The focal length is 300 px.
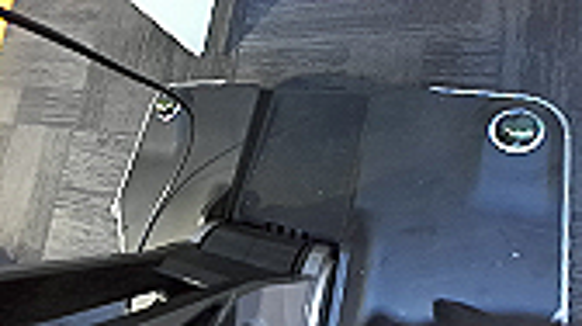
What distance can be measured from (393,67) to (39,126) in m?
1.219

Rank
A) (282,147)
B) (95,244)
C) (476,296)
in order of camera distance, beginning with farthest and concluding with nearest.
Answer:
1. (95,244)
2. (282,147)
3. (476,296)

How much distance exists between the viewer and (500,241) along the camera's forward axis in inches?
13.38

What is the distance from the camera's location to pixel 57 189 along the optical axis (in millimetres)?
1016

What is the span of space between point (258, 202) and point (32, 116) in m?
1.133

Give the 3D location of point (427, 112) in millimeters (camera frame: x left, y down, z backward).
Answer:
(-196, -71, -407)

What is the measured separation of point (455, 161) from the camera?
378 millimetres

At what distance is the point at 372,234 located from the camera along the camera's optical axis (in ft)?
1.281

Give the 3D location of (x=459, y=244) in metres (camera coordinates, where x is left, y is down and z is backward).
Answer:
(-0.206, 0.092, -0.352)

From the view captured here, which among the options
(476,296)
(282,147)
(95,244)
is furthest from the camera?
(95,244)

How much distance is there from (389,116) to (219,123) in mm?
273

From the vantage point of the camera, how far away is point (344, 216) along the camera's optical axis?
41.5cm

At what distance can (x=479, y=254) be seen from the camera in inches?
13.49

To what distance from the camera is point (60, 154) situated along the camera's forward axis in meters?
1.038

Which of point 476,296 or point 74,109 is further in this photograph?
point 74,109

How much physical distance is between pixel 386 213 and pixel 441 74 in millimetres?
430

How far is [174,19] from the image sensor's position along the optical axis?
2.361 feet

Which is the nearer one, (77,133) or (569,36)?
(569,36)

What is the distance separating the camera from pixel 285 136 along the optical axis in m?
0.495

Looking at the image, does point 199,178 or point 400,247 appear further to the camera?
point 199,178

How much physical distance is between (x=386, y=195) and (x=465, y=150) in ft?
0.365

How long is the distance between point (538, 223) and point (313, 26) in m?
0.653

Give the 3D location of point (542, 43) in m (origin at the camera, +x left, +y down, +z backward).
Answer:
(-0.519, -0.245, -0.600)
